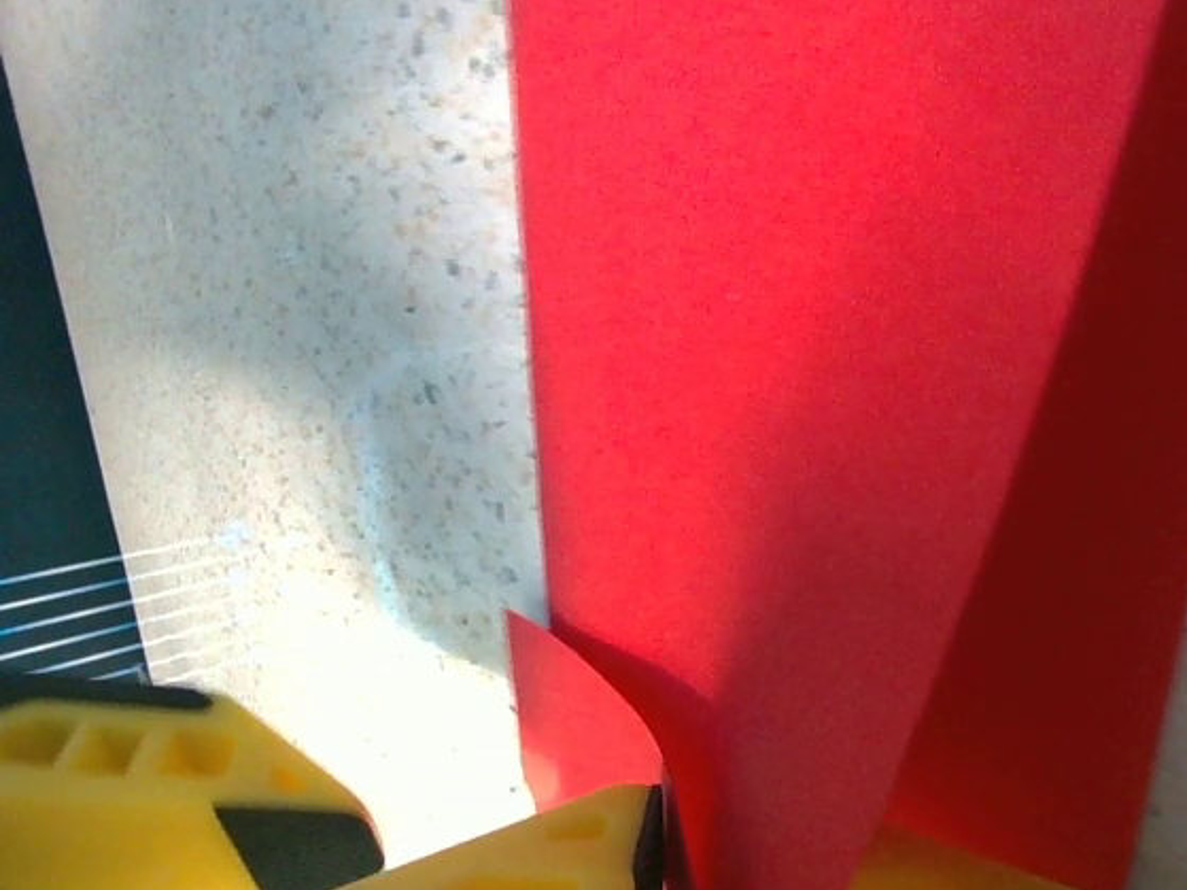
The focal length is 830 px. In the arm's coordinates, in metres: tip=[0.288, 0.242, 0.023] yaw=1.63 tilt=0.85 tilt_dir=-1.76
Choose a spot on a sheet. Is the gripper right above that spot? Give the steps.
Sheet: at (850, 381)
Where the gripper would land: (695, 825)
Error right in the picture ≈ 0.010 m
Error up in the picture ≈ 0.049 m
Picture right, in the arm's axes = (cos(yaw), sin(yaw)) = (cos(1.63), sin(1.63)) = (-0.059, 0.998)
Picture up, in the arm's axes = (-sin(yaw), cos(yaw)) = (-0.998, -0.059)
Move = error right × picture right + error up × picture up = 0.010 × (-0.059, 0.998) + 0.049 × (-0.998, -0.059) = (-0.049, 0.007) m
Target = tip + move = (0.288, 0.242) + (-0.049, 0.007) = (0.239, 0.249) m
Distance to move = √((-0.049)² + 0.007²) = 0.049 m
Lined up (within 0.02 m)? 0.049 ≥ 0.02, so no
